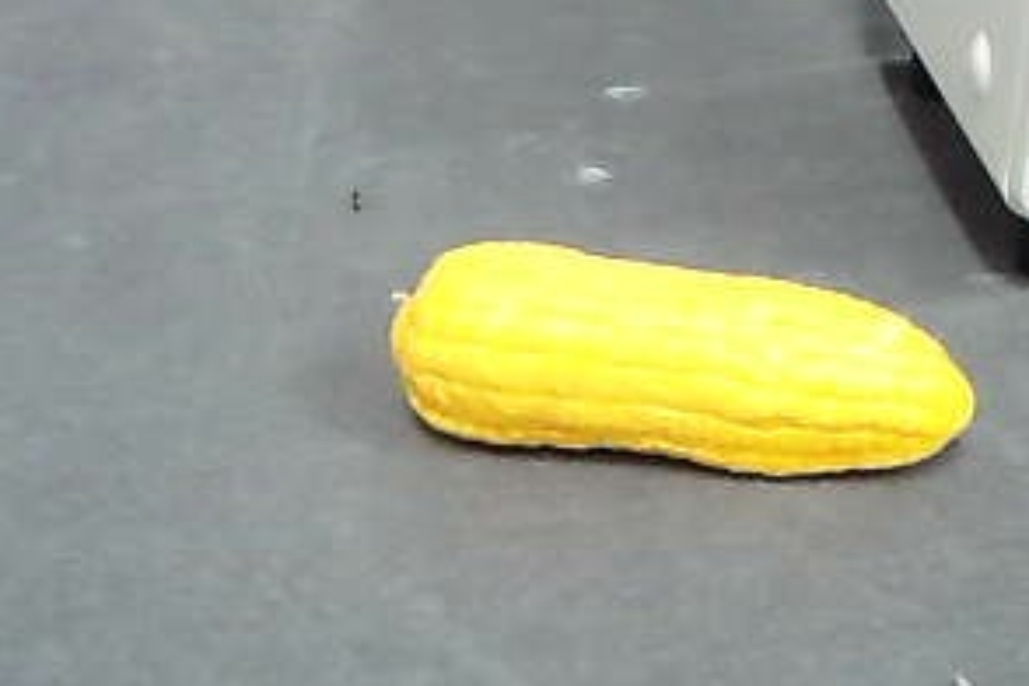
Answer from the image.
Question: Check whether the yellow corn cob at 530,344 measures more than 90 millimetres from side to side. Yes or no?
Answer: No

